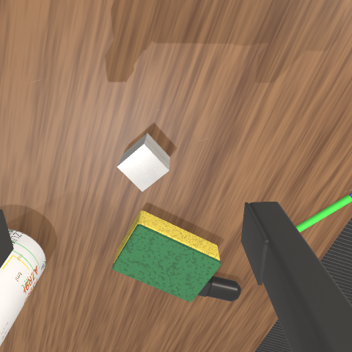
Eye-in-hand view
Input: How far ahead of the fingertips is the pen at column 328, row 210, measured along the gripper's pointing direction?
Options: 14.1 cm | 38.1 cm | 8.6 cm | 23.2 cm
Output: 14.1 cm
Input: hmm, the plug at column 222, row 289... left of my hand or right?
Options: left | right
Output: right
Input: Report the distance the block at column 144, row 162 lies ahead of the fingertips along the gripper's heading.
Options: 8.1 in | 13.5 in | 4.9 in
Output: 4.9 in
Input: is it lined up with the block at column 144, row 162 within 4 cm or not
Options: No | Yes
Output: Yes
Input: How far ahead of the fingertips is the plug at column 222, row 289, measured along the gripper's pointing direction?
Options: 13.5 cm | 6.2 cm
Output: 13.5 cm
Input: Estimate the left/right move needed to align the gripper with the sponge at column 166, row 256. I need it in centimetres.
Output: Right 2.0 cm.
